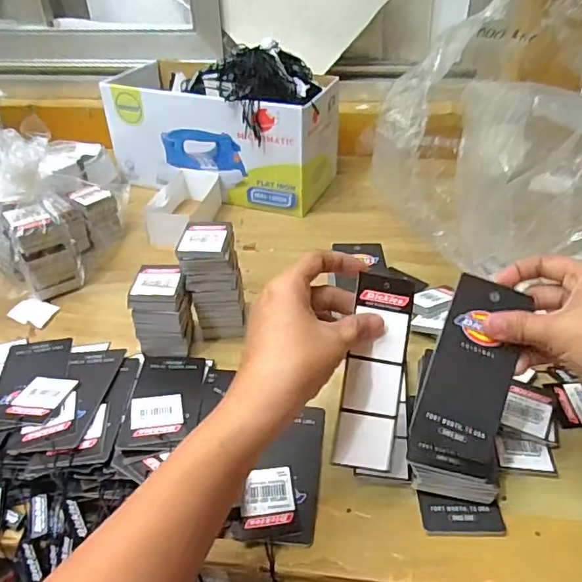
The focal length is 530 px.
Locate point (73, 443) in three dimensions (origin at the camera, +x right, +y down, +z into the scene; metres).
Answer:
(-0.141, 0.099, 0.341)

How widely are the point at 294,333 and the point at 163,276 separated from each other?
0.189 meters

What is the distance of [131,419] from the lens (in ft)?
1.171

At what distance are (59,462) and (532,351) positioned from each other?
1.010ft

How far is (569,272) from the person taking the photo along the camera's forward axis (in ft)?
1.024

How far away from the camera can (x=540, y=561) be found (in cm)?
30.7

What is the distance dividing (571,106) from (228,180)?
1.243 ft

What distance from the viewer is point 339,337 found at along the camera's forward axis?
29.5 centimetres

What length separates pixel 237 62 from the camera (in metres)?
0.590

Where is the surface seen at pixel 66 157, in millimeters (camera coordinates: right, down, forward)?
(-271, -160, 633)

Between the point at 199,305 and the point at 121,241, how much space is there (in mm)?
196

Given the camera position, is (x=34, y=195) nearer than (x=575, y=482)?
No

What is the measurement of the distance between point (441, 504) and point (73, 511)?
0.227 meters

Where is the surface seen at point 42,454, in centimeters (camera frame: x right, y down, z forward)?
(-16.0, 10.5, 33.7)

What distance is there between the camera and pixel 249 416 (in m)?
0.259

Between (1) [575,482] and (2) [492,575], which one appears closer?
(2) [492,575]

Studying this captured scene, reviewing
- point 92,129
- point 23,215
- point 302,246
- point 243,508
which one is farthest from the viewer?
point 92,129

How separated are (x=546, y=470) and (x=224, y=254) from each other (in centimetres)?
27.8

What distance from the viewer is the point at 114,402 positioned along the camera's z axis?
0.375 meters

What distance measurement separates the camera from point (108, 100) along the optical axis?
650mm

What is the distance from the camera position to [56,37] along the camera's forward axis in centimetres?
81.3

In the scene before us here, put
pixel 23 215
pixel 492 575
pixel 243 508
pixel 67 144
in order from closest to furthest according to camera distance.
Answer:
pixel 492 575 → pixel 243 508 → pixel 23 215 → pixel 67 144

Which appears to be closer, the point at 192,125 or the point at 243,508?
the point at 243,508
